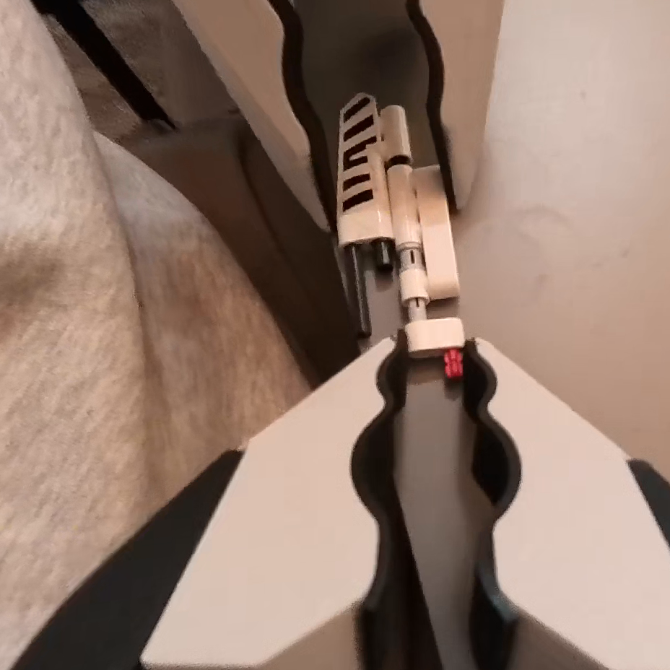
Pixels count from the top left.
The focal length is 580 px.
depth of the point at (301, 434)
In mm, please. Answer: Somewhere near 99 millimetres.
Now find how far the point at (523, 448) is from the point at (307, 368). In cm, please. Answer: About 13.4 centimetres.
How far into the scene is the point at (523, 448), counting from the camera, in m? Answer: Close to 0.090 metres.
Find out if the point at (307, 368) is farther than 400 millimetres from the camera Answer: Nope
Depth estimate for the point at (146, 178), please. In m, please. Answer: I'd say 0.236 metres.
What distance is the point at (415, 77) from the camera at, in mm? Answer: About 186 millimetres.
